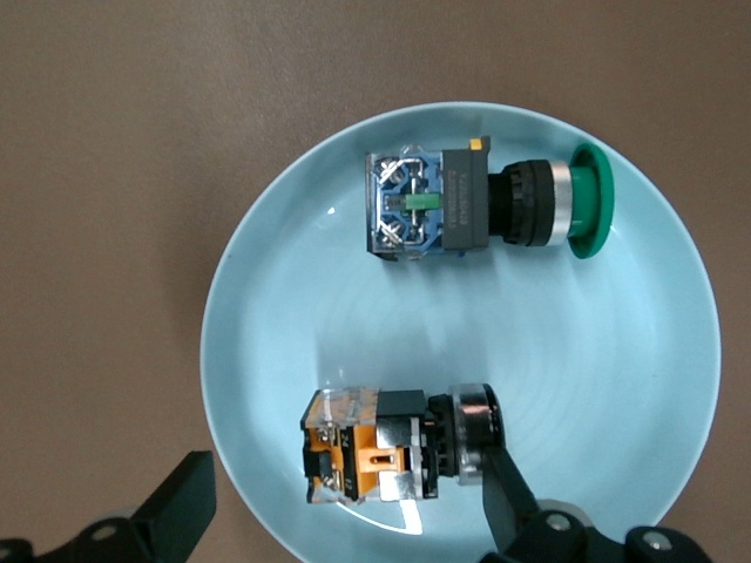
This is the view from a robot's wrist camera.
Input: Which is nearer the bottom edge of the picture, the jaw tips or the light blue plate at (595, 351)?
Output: The jaw tips.
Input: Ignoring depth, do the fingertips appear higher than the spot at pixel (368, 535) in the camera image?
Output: Yes.
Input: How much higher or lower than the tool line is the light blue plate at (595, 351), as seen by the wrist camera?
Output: 3.6 cm up.
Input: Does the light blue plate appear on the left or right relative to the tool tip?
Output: Right.
